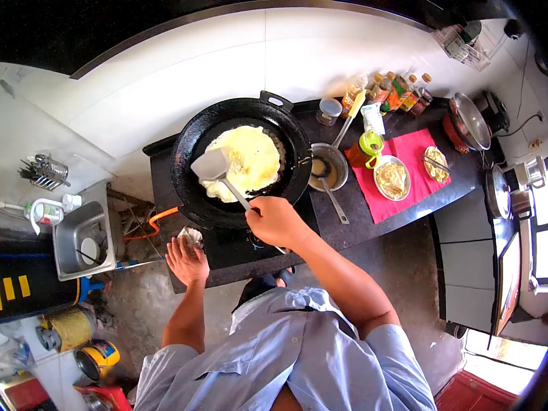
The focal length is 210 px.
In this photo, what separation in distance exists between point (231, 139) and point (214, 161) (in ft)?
0.27

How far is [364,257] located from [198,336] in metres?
1.23

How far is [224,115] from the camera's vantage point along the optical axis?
22.09 inches

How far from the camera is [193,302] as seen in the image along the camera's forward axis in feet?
1.47

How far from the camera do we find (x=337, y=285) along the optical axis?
347 mm

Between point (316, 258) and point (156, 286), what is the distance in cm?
143.8

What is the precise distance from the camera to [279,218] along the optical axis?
0.35m

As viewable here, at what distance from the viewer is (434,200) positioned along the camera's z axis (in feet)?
2.37

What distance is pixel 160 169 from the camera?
26.80 inches

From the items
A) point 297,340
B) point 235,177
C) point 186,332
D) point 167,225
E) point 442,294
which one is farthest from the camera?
point 442,294

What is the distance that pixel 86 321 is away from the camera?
943 millimetres

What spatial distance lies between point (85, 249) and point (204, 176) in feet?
2.73

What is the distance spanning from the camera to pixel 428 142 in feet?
2.48

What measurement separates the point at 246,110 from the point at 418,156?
0.74m

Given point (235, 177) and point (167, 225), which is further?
point (167, 225)

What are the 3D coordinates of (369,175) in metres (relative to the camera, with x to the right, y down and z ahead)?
(0.354, -0.109, 0.717)

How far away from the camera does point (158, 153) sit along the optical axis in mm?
672

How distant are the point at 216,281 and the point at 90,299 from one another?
1.58m

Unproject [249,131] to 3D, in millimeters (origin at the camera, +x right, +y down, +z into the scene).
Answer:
(-67, -211, 574)

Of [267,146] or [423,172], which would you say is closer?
[267,146]

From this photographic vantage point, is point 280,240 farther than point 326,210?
No

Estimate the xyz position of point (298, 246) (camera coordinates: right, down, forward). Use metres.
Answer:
(0.043, 0.070, 0.351)

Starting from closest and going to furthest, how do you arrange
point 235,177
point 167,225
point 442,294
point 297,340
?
1. point 297,340
2. point 235,177
3. point 167,225
4. point 442,294
